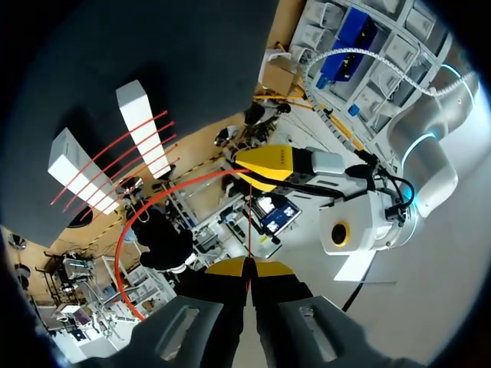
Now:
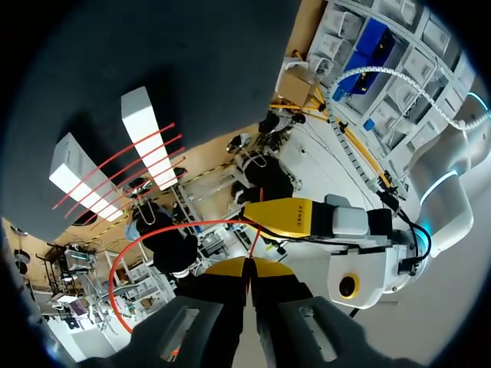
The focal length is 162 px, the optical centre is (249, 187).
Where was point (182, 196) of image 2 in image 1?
[173, 193]
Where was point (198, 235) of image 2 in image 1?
[192, 230]
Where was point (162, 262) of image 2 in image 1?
[159, 259]
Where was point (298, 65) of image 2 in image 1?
[281, 56]
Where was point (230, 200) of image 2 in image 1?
[221, 194]
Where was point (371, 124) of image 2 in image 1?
[356, 109]
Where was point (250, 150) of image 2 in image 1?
[238, 142]
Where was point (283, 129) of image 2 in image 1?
[269, 120]
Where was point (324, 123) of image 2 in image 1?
[310, 111]
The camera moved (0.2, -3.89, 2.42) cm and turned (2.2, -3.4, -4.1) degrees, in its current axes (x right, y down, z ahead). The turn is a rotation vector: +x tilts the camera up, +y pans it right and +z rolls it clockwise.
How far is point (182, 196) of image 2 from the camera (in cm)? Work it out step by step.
Same point in image 1: (173, 193)
Lens distortion: too large to triangulate
Depth by eye ≈ 208.6 cm
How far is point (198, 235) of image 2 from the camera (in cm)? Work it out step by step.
Same point in image 1: (192, 230)
Lens distortion: small
With the camera's turn undone = (192, 230) rotated by (-2.2, 3.4, 4.1) degrees = (199, 232)
Parallax in y = 232 - 235 = -3 px, too small to triangulate
Depth by eye ≈ 173.0 cm
